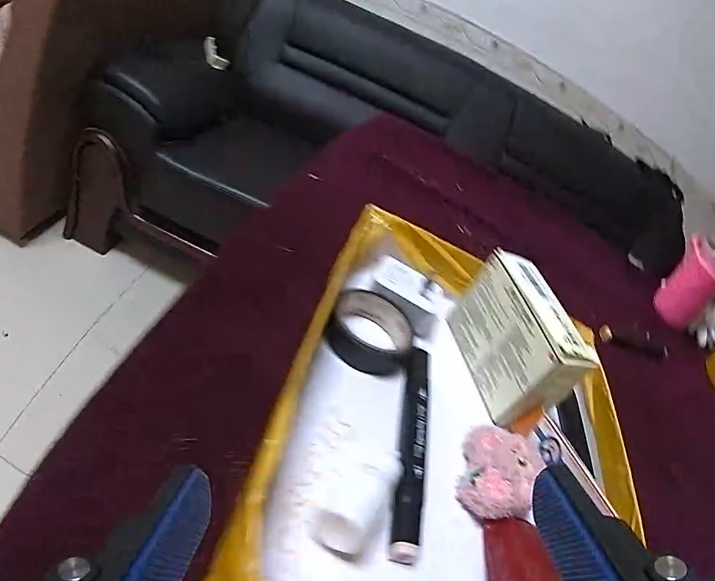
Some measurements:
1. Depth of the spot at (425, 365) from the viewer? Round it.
around 1 foot
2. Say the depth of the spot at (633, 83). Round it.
around 5 feet
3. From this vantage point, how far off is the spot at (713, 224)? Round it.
around 5 feet
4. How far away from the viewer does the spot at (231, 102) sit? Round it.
around 5 feet
